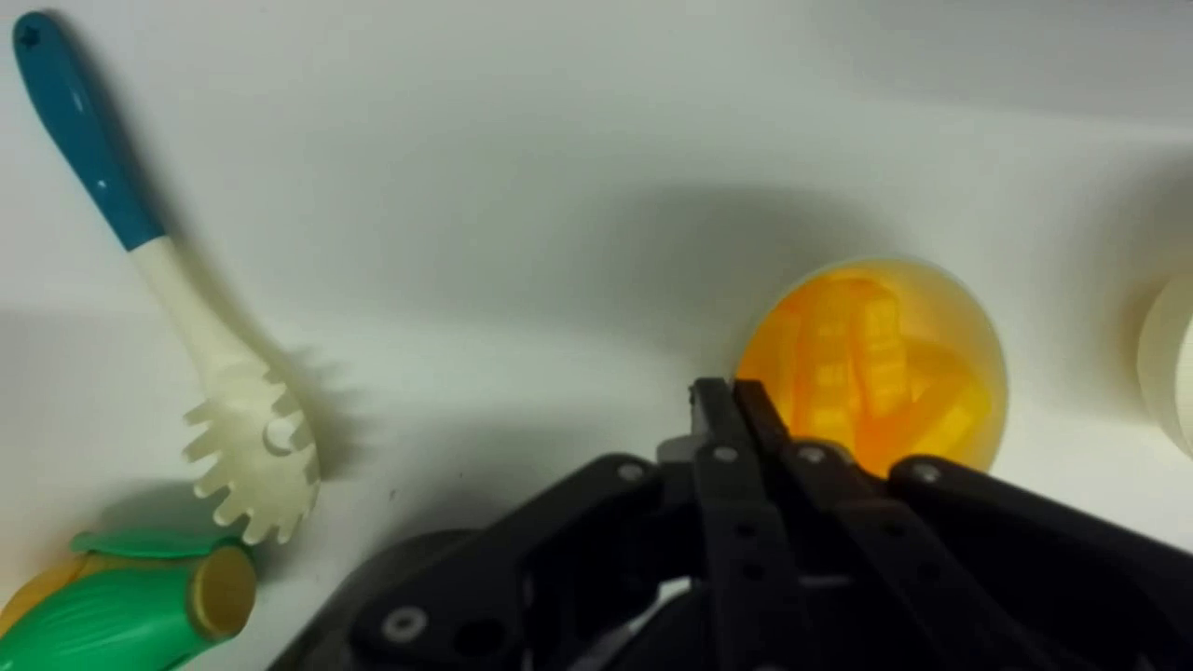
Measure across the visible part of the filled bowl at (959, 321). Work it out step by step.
Actual span: about 6.6 cm
Edge pixels: (773, 308), (1005, 419)
Span in pixels = sqrt((1005 - 773)^2 + (419 - 308)^2) = 257 px
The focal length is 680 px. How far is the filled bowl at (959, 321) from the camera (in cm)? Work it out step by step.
Distance from the camera = focal length * actual span / span in pixels = 680 * 6.6 / 257 = 17.5 cm
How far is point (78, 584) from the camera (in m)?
0.195
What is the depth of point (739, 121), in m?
0.197
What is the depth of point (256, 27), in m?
0.197
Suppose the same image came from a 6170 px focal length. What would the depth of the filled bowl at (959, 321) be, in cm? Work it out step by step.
Distance from the camera = focal length * actual span / span in pixels = 6170 * 6.6 / 257 = 158.5 cm
